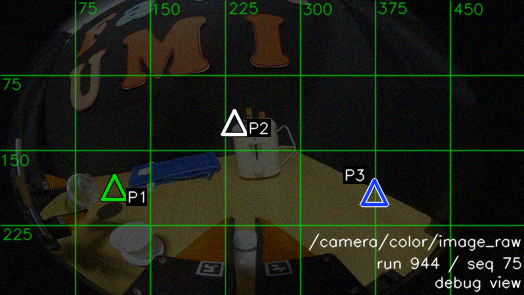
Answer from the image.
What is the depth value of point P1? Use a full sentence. The distance between the lens and point P1 is 0.43 metres.
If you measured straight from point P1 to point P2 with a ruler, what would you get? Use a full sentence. Taking depth into account, point P1 and point P2 are 0.61 metres apart.
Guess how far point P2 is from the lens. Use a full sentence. The camera is separated from point P2 by 0.67 metres.
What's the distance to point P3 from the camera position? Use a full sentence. Point P3 lies at roughly 0.30 metres from the camera.
